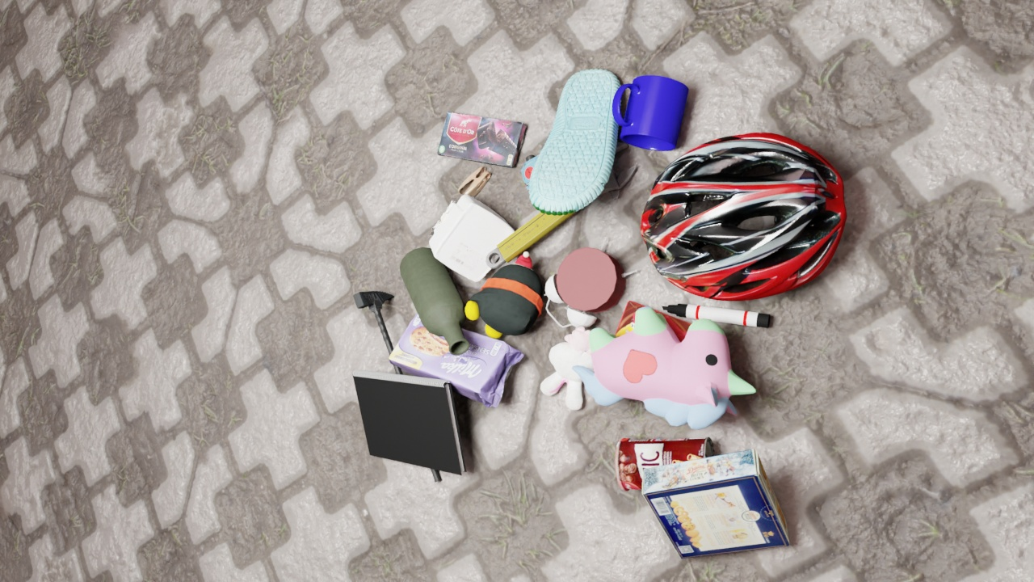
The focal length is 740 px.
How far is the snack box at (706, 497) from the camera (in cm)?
93.3
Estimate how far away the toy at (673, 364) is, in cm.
97.6
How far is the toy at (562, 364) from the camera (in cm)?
108.4
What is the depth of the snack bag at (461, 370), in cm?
115.0
